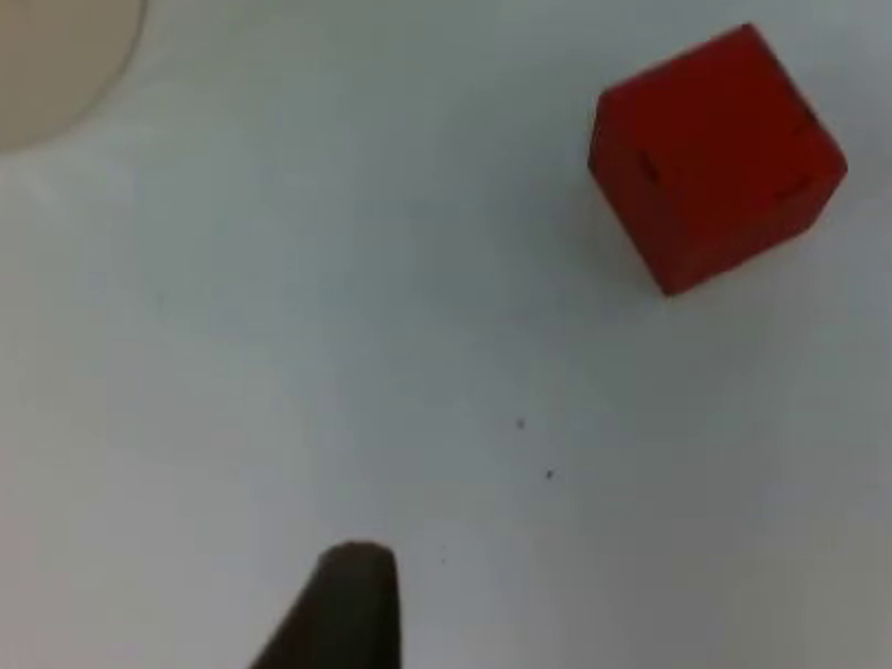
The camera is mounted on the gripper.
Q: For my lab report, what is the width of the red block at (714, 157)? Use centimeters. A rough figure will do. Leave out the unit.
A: 7
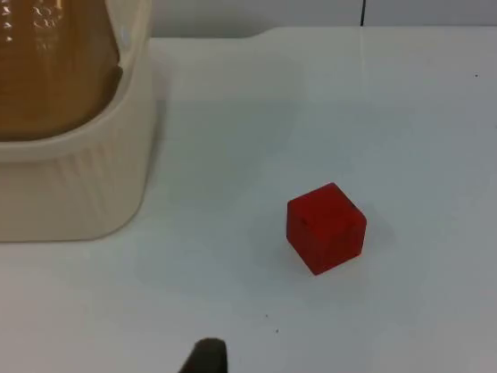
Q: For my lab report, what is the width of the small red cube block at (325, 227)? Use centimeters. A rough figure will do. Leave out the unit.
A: 7
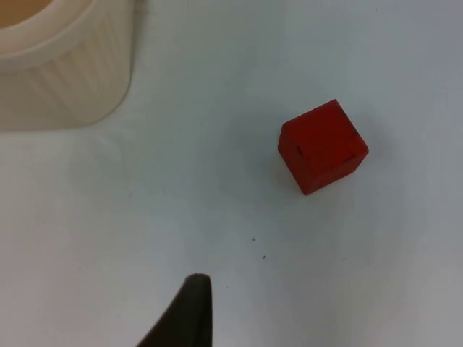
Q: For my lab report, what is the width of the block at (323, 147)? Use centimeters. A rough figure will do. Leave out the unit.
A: 7
